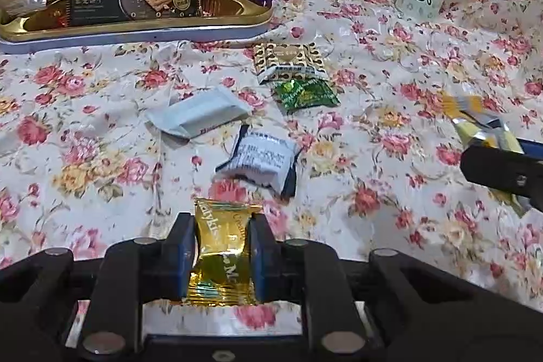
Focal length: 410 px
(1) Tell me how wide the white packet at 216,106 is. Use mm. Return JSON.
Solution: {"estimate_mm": 31}
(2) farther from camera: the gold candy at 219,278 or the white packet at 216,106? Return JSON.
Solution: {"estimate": "white packet"}
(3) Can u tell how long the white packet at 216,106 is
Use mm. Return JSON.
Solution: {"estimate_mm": 75}
